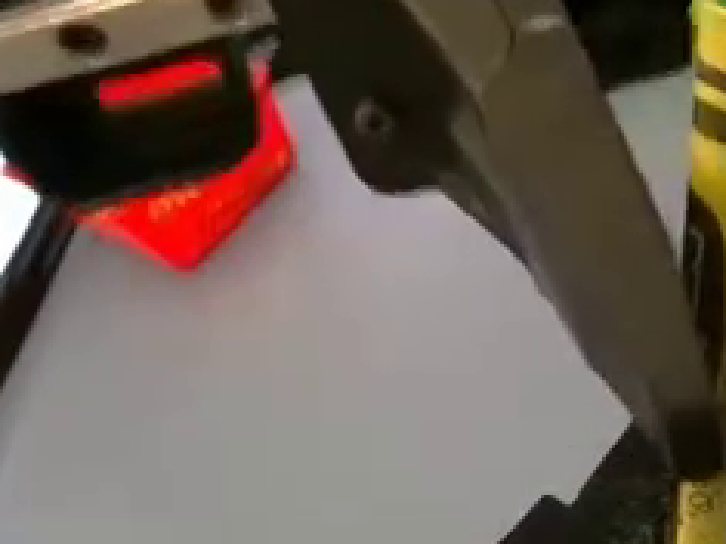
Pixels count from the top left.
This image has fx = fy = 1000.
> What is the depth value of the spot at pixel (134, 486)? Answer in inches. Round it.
Estimated at 18 inches.
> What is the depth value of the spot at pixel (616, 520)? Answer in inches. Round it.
Estimated at 3 inches.
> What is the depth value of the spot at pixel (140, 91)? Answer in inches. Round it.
Estimated at 7 inches.
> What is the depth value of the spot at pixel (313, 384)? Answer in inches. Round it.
Estimated at 17 inches.
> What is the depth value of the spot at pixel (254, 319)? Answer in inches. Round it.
Estimated at 19 inches.
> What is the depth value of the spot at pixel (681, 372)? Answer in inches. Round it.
Estimated at 3 inches.
